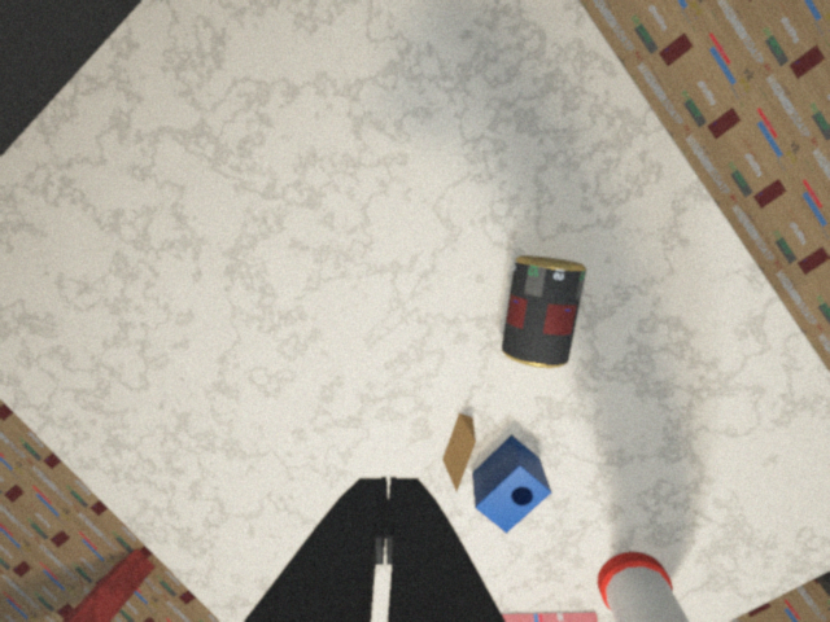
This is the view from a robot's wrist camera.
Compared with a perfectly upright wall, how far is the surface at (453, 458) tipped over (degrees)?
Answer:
17
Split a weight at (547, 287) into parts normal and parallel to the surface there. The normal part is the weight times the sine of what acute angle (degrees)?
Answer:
80
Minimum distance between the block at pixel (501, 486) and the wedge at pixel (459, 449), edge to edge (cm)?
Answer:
2
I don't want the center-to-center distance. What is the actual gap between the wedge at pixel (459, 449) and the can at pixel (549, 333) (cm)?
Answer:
10
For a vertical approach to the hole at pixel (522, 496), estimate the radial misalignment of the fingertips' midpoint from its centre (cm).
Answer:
24
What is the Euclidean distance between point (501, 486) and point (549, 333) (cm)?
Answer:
18
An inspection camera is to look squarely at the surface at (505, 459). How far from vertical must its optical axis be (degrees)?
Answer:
90
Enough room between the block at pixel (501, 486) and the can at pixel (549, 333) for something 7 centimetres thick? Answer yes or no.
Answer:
yes
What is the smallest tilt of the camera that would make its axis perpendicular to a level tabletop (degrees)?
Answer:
14
